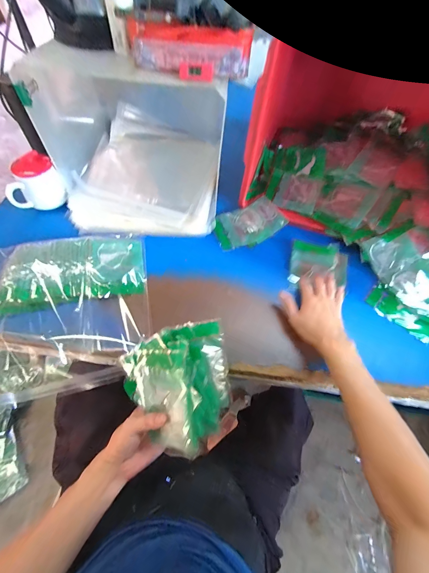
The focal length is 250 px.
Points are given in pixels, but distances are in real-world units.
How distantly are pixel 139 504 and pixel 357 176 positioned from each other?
83.8cm

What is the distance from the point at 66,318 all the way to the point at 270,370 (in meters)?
0.396

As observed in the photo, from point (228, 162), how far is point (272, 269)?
0.298 meters

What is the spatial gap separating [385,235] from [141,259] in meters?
0.556

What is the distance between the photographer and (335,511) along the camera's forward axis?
0.902 m

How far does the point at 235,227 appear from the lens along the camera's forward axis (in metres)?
0.622

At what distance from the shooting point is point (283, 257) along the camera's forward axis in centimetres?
59.2

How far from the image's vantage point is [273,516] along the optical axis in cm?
49.5

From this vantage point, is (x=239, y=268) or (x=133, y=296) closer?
(x=133, y=296)

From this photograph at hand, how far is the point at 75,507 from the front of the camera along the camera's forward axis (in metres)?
0.350

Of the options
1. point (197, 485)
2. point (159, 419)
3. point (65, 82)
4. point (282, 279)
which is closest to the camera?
point (159, 419)

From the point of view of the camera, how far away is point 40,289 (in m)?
0.489

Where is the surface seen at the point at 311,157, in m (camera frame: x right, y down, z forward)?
(0.259, -0.345, 0.671)

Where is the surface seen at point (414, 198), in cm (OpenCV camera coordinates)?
(49.0, -21.6, 61.5)

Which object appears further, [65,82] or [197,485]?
[65,82]

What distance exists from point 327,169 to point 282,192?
0.417 feet

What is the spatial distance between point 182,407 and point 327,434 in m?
0.959

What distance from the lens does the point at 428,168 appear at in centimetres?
64.3

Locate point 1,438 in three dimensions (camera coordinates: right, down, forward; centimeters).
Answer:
(-80.1, 57.3, 94.4)

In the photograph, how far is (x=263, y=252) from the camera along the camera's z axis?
23.60 inches

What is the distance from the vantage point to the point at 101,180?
62.1 centimetres

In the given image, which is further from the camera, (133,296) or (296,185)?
(296,185)

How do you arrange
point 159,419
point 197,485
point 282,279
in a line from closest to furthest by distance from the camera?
point 159,419 → point 197,485 → point 282,279
